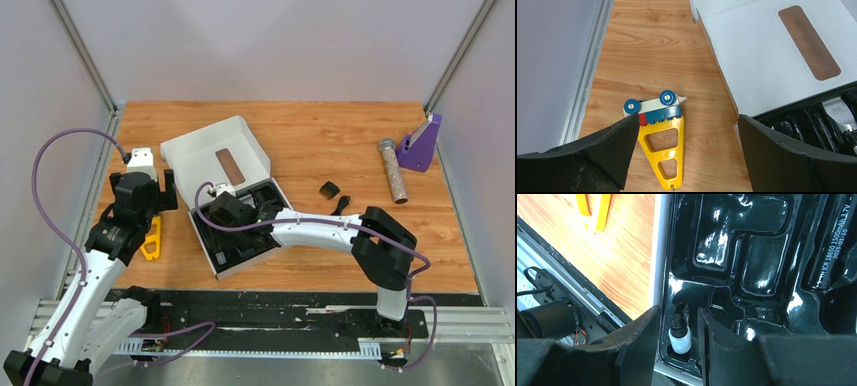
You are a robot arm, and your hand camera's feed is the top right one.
<question>Would the hand remain short of the clipper at 838,114 following a 37 millimetres forward move along its axis?
1) No 2) Yes</question>
<answer>2) Yes</answer>
<question>Figure out whether the clipper at 838,114 lies left or right of the hand.
1) left 2) right</question>
<answer>2) right</answer>
